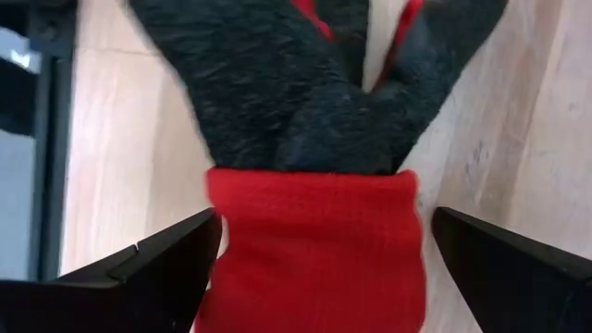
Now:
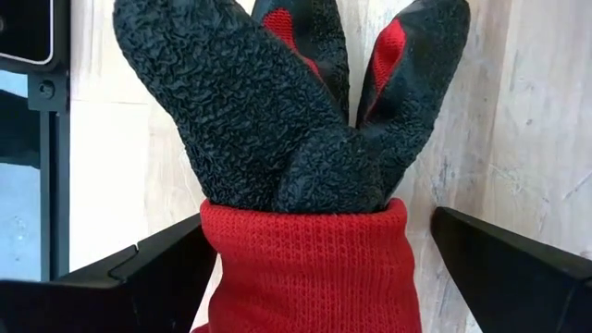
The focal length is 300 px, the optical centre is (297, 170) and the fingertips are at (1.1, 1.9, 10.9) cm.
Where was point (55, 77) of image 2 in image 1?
[60, 17]
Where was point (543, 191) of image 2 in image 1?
[576, 177]
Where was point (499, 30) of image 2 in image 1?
[552, 9]
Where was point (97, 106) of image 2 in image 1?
[105, 55]
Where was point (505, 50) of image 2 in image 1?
[556, 28]
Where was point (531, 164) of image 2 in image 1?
[567, 149]
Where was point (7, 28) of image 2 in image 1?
out of view
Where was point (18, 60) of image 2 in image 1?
out of view
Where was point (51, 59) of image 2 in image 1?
out of view
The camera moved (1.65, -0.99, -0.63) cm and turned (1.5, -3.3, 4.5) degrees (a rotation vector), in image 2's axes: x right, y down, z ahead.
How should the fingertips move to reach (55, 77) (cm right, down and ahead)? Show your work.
Match in image 1: (60, 17)
Lens distortion: small
Corrected for the turn = (60, 17) rotated by (-1.5, 3.3, -4.5) degrees = (79, 50)
Parallax in y = 50 - 77 = -27 px
Pixels from centre = 50 - 170 = -120 px
Depth = (focal length * move down - pixels from centre * move ahead) / parallax = (300 * (-0.99) - (-120) * (-0.63)) / (-27) = (-297 - 75.6) / (-27) = -372.6 / (-27) = 13.8 cm
Right of the camera: about -11.3 cm
Down from the camera: about -4.3 cm
Offset = (right, down, depth) - fingertips = (-11.3, -4.3, 13.8) - (1.1, 1.9, 10.9) = (-12.4, -6.2, 2.9) cm
Is that point where the fingertips would close? no
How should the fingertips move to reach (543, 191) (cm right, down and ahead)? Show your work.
Match in image 1: (576, 177)
Lens distortion: small
Corrected for the turn = (576, 177) rotated by (-1.5, 3.3, -4.5) degrees = (610, 162)
Parallax in x = 610 - 543 = 67 px
Pixels from centre = 610 - 297 = 313 px
Depth = (focal length * move right - pixels from centre * move ahead) / parallax = (300 * 1.65 - 313 * (-0.63)) / 67 = (495 - (-197.19)) / 67 = 692.19 / 67 = 10.3 cm
Right of the camera = (x - centre x) * depth / focal length = (543 - 297) * 10.3 / 300 = 8.4 cm
Down from the camera = (y - centre y) * depth / focal length = (191 - 170) * 10.3 / 300 = 0.7 cm
Offset = (right, down, depth) - fingertips = (8.4, 0.7, 10.3) - (1.1, 1.9, 10.9) = (7.3, -1.2, -0.6) cm
Is that point where the fingertips would close? no
